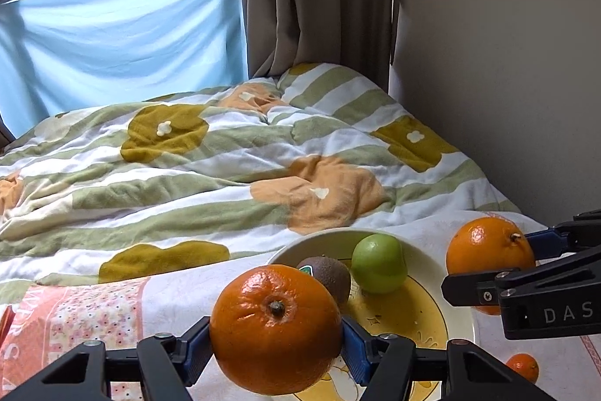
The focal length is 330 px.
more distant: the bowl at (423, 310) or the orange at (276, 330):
the bowl
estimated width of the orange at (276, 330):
0.051 m
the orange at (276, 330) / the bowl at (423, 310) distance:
0.213 m
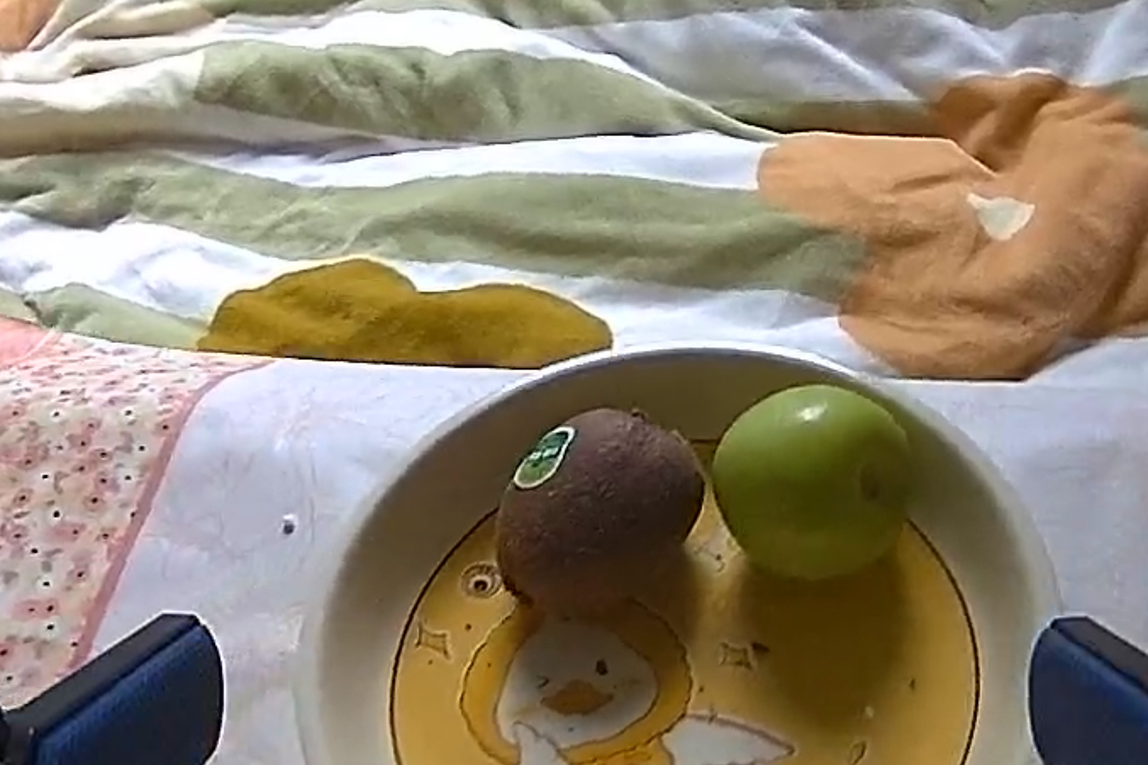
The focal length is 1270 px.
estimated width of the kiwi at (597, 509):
0.051 m
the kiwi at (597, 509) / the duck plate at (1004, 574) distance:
0.110 m
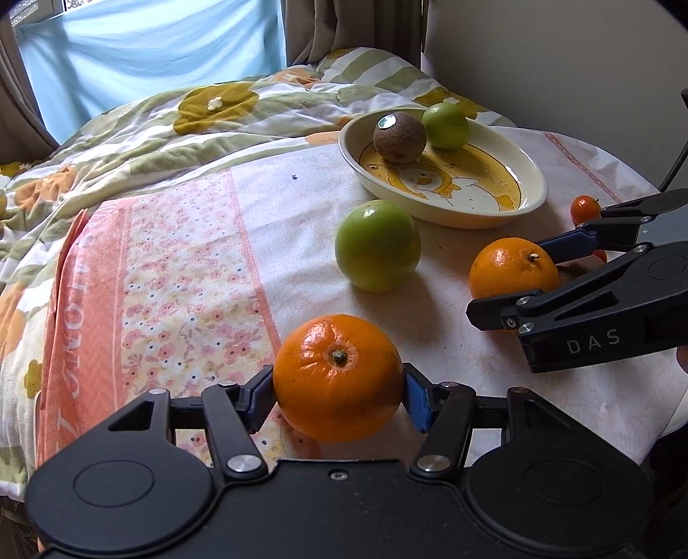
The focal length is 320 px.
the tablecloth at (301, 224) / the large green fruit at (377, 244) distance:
0.088 m
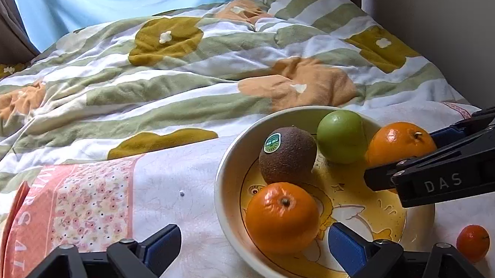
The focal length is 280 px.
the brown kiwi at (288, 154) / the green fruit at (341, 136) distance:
0.055 m
